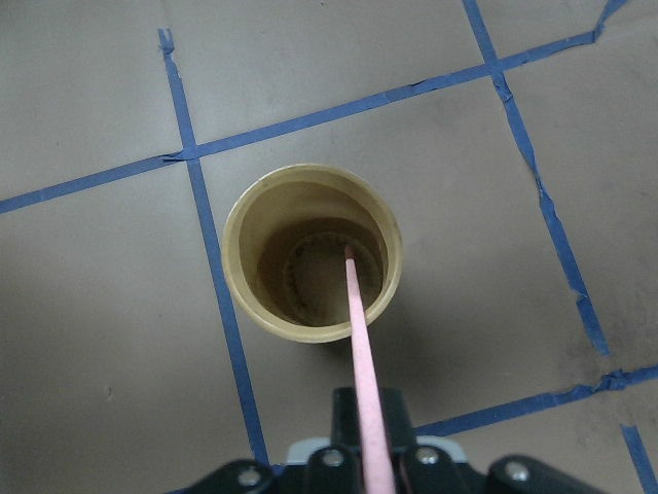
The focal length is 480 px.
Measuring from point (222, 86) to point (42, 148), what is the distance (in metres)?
0.152

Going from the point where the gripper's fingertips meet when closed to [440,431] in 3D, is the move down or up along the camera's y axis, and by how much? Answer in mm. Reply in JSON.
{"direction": "down", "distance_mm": 65}

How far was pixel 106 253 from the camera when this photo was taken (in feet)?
1.179

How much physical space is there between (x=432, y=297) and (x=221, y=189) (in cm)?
17.4

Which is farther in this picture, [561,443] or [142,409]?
[142,409]

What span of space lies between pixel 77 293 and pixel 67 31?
22.1 centimetres

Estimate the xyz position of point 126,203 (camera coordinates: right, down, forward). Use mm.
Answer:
(-156, -33, 365)

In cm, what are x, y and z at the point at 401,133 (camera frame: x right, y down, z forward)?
(5.2, -8.5, 35.6)

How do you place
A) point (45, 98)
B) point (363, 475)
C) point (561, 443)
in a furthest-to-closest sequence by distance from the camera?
point (45, 98) > point (561, 443) > point (363, 475)

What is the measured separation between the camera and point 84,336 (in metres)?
0.349

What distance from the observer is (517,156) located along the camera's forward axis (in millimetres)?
345

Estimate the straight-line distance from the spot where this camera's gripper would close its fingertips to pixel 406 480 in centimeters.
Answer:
5.4

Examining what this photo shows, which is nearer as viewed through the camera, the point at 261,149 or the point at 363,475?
the point at 363,475

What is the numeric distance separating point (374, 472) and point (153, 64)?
36.8 cm

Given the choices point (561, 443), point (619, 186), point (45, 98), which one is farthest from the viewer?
point (45, 98)

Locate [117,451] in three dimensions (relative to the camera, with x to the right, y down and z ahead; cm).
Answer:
(-14.9, 14.3, 33.3)

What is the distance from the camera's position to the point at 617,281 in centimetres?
32.4

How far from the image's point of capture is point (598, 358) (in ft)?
1.038

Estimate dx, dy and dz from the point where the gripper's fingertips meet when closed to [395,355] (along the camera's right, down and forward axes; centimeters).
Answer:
(3.2, 1.7, 16.8)

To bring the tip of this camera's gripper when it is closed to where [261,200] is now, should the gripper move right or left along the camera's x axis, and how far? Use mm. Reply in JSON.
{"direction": "left", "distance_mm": 44}

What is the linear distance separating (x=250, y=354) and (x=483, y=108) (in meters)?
0.247

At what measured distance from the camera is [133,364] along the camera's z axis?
0.343 m

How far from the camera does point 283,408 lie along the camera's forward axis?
1.078ft

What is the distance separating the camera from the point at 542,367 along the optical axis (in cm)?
31.9

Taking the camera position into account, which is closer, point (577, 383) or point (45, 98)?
point (577, 383)

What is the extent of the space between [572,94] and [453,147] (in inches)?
3.75

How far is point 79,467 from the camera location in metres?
0.333
